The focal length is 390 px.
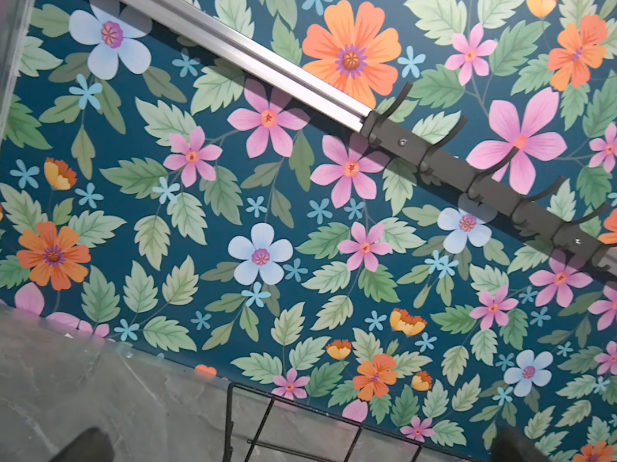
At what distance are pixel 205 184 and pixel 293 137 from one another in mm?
127

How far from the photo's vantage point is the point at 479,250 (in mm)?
578

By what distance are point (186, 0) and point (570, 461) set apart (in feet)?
3.159

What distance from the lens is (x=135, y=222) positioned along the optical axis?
49.9 cm

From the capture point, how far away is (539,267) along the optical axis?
23.60 inches

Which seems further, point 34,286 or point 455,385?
point 455,385

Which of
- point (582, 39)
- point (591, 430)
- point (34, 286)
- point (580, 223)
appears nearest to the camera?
point (582, 39)

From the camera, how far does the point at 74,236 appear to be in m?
0.493

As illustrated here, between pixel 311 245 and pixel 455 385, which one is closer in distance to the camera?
pixel 311 245

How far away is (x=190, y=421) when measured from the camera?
472 millimetres

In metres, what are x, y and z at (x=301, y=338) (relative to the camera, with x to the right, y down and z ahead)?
(-0.012, 0.152, 0.583)

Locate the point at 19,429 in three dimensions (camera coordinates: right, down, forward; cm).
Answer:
(-27.7, 17.9, 37.1)

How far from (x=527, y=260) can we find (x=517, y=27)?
0.314m

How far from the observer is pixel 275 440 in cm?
51.1

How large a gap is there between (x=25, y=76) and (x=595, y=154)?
0.724 metres

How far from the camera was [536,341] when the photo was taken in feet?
2.109

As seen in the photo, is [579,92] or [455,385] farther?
[455,385]

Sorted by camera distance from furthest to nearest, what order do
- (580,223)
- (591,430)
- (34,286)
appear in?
1. (591,430)
2. (580,223)
3. (34,286)

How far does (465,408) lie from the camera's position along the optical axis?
2.191 feet

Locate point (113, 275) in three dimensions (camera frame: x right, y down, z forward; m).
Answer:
(-0.260, 0.055, 0.514)

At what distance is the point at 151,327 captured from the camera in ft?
1.782

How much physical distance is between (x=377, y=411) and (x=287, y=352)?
0.628 ft

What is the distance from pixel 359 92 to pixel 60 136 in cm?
36.4
